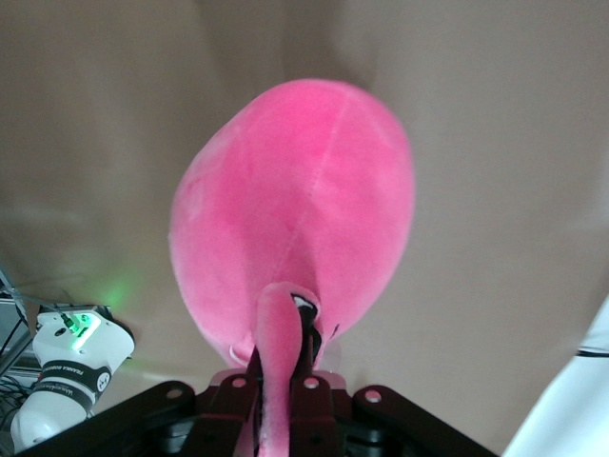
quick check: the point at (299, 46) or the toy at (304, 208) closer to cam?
The toy at (304, 208) sits closer.
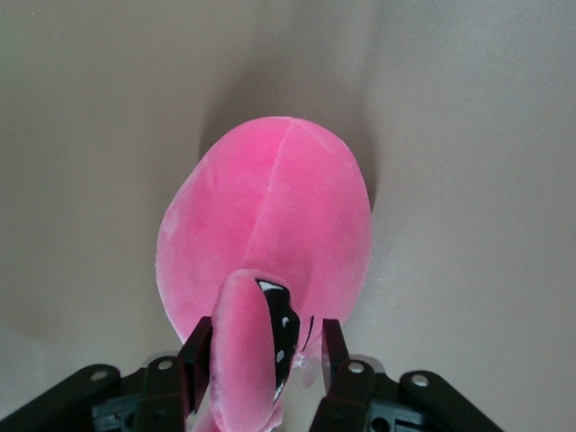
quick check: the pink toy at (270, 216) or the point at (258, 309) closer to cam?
The point at (258, 309) sits closer.
